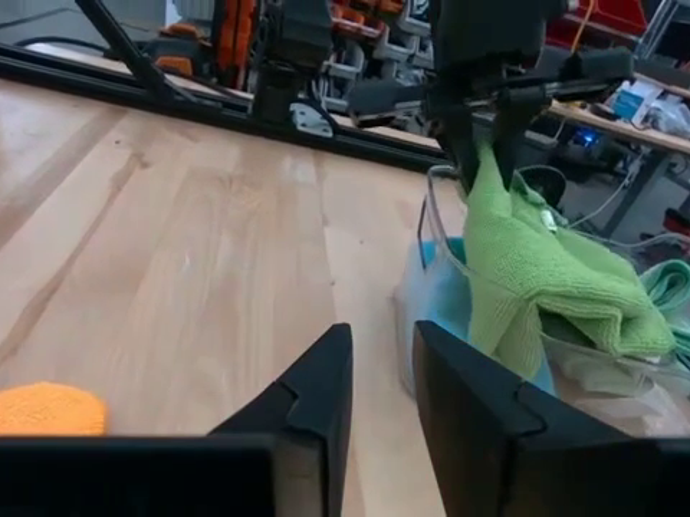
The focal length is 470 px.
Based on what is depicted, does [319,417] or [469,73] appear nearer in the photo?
[319,417]

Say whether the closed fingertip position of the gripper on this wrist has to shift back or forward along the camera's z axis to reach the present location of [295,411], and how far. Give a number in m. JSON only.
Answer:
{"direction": "back", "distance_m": 0.045}

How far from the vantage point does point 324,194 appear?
524mm

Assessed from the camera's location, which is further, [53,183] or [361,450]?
[53,183]

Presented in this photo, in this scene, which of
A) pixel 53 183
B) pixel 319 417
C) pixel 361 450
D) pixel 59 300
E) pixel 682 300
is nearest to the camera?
pixel 319 417

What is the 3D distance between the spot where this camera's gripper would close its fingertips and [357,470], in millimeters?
169

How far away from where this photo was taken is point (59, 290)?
29.4 cm

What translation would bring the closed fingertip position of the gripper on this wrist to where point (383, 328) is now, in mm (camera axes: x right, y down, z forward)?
(20, 34, 246)

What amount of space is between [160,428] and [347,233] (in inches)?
10.67

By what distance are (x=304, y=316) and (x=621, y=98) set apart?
2.84 metres

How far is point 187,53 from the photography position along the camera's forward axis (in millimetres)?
2135

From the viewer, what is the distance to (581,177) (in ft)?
9.66

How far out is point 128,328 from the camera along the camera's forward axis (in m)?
0.28

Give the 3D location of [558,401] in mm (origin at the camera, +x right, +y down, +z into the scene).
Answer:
(31, 21, 68)

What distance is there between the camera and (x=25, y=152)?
420 millimetres

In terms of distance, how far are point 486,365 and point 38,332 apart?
0.893 ft

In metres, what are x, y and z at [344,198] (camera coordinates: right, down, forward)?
(-0.001, -0.067, 0.528)

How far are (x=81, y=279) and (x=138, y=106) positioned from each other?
0.35 metres

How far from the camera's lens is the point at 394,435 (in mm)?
275

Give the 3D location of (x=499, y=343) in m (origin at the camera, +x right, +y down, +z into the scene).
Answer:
(0.087, 0.048, 0.262)

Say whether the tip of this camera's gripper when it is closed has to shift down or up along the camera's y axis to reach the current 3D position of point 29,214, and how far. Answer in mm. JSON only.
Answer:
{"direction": "up", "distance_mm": 53}

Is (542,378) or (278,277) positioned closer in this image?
(542,378)

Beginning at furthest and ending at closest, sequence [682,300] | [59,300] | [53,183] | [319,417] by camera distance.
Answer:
[53,183], [682,300], [59,300], [319,417]

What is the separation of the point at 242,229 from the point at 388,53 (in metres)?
2.00

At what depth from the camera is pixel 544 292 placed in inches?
9.70

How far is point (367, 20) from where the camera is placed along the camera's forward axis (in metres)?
2.13

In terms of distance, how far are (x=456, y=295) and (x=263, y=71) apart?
419 mm
